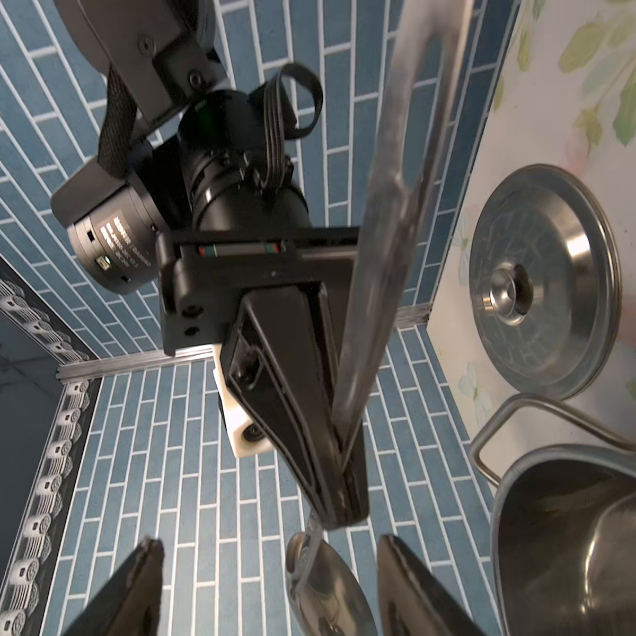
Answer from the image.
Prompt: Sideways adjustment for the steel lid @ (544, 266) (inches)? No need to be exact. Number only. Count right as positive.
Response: 12

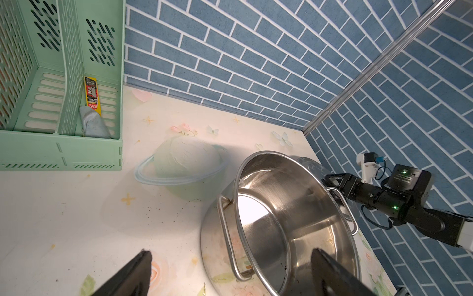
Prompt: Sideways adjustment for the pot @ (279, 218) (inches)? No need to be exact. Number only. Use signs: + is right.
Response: 5

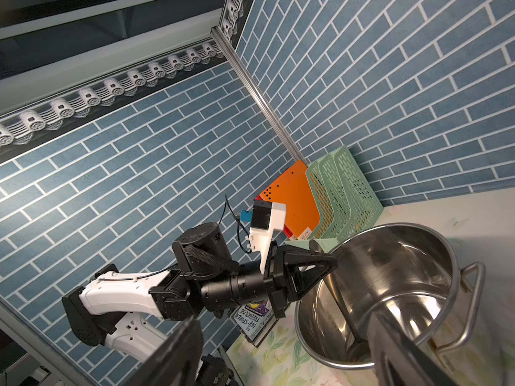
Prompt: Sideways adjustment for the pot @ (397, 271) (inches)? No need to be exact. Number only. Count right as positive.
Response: 10

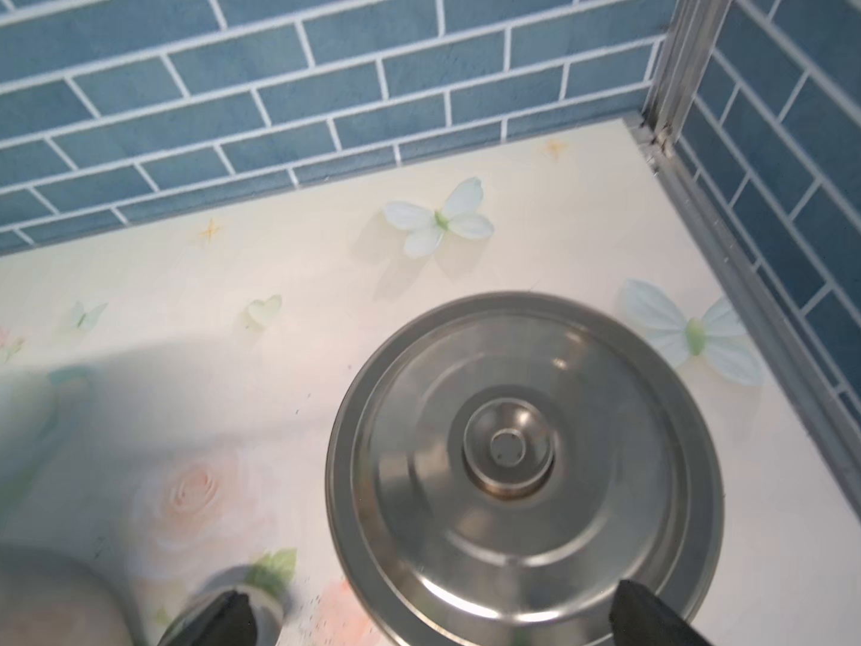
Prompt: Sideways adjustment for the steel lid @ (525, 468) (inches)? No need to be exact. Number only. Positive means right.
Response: 3

